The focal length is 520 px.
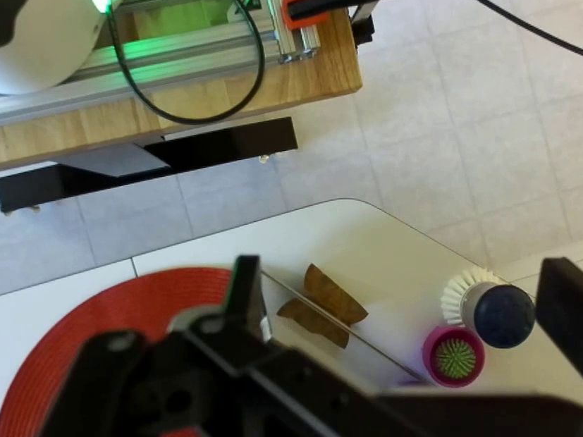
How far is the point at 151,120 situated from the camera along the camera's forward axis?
0.500 metres

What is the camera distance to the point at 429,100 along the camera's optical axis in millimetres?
1342

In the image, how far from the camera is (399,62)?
4.359 feet

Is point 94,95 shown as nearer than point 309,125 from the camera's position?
Yes

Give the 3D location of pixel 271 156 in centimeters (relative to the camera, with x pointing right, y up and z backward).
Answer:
(-5.0, 15.3, -128.3)

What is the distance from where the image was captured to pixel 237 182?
1.274 m

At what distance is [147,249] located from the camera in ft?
4.094

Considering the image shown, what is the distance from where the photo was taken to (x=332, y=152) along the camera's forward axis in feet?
4.286

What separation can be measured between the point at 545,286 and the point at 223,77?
0.402 m

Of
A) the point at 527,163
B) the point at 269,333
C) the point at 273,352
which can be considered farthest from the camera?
the point at 527,163

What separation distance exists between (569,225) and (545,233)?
7.7cm

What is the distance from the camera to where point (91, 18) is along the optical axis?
431mm

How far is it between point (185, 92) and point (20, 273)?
0.920m

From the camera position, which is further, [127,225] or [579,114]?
[579,114]

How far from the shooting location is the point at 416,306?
533 mm

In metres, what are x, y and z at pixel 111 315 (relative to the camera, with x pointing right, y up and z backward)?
(-0.174, -0.094, -0.507)

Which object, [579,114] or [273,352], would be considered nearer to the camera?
[273,352]

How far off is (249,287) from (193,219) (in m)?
1.150

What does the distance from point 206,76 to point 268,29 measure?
73 mm

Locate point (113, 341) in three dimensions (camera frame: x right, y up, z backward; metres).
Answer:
(-0.036, -0.025, -0.106)

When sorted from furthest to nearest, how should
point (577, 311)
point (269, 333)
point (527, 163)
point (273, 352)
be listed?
1. point (527, 163)
2. point (269, 333)
3. point (577, 311)
4. point (273, 352)

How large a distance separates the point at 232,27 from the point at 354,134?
2.828 ft

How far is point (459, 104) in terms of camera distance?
135.4 centimetres
